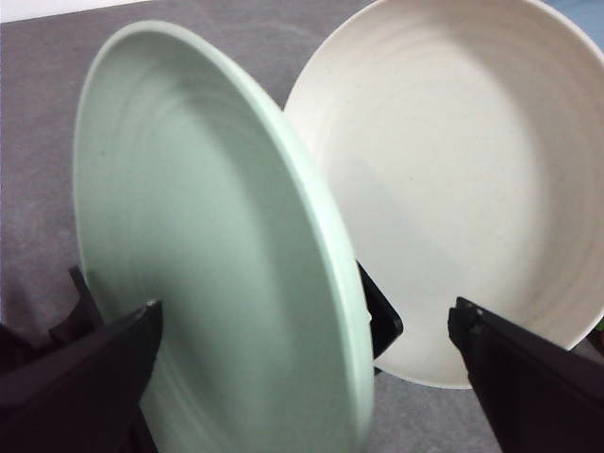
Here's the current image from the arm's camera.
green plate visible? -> Yes.
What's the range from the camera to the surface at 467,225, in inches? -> 9.0
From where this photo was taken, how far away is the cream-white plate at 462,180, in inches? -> 9.0
